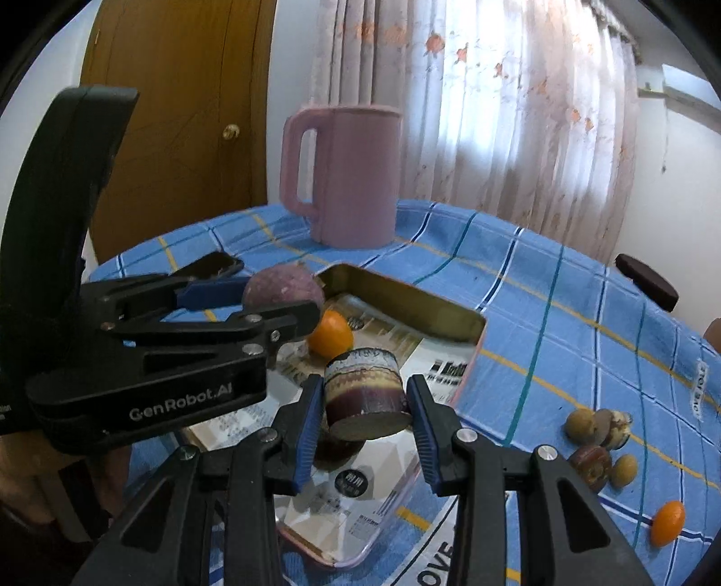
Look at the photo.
Input: Judging from the image, how far is the surface at (577,194) from the surface at (334,318), in millimeters? Leave out the unit.
Output: 1873
Input: Could you estimate how far the surface at (491,314) is from the camera, in millimeters? Leave out the unit.
Output: 286
Input: Is the surface at (575,254) nearer than 800 millimeters to the camera or not? (Y/N)
Output: Y
Input: Find the depth of the surface at (334,318). Measure in millimeters. Leave out the unit.
Output: 211
Input: Say whether the surface at (414,490) is located less than 200 millimeters from the camera that shot this. (Y/N)
Output: Y
Input: Need to know if the surface at (508,293) is further from the camera than the surface at (577,194). (Y/N)
Output: N
Input: Estimate the distance between the camera and the surface at (444,318). Measure in millimeters. Leave out the unit.
Output: 231
